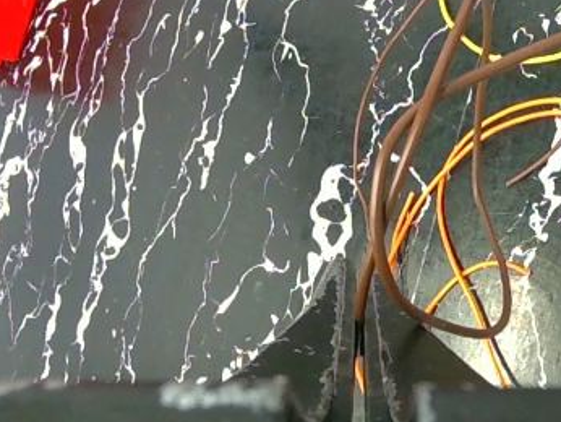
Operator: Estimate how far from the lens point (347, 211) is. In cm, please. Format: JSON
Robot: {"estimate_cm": 28.3}
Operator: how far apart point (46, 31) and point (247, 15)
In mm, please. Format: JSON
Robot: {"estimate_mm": 212}
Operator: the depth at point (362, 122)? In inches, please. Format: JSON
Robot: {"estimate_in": 11.2}
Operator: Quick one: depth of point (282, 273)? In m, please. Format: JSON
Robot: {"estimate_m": 0.301}
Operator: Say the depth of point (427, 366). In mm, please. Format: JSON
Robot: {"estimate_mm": 86}
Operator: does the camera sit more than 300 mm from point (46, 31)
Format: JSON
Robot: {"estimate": true}
